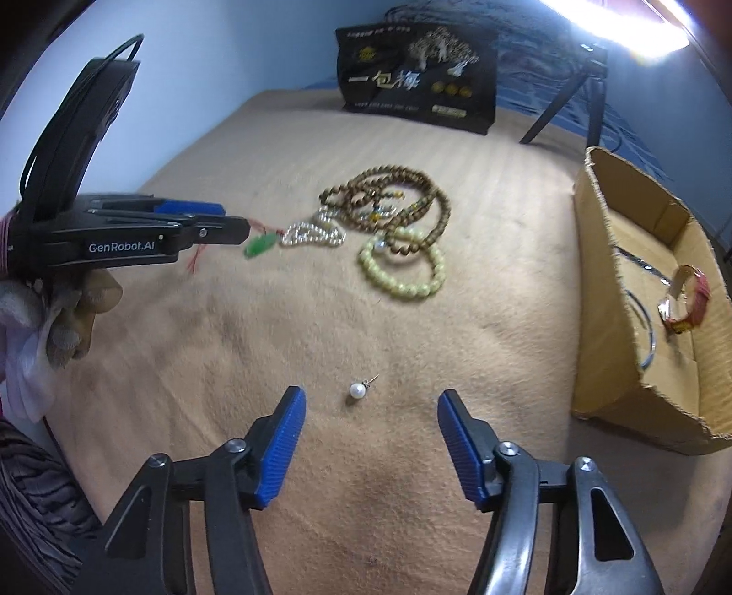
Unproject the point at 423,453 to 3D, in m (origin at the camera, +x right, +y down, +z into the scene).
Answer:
(0.029, 0.070, 0.131)

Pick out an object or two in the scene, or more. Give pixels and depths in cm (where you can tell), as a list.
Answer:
- small pearl earring [358,390]: 14.6 cm
- metal ring [648,330]
- red-strapped watch [686,298]
- cardboard box [609,293]: 10.9 cm

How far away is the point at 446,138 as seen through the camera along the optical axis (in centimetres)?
29.2

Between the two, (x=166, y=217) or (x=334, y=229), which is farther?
(x=334, y=229)

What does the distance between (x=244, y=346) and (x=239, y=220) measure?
8.4cm

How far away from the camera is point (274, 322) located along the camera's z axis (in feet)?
0.586

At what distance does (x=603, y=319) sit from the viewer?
0.114 metres

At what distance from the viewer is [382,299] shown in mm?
179

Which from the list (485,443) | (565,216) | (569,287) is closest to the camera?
(485,443)

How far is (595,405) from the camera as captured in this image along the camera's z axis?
10.4 cm

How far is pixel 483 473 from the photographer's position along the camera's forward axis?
0.213 ft

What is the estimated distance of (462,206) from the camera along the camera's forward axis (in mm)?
220

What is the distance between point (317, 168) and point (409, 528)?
321 millimetres

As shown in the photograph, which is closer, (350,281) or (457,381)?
(457,381)

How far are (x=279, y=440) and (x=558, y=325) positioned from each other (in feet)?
0.576

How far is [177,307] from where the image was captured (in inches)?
7.76

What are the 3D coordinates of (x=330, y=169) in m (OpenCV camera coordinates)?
(-0.041, -0.157, 0.267)

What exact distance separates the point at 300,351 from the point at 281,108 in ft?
1.662
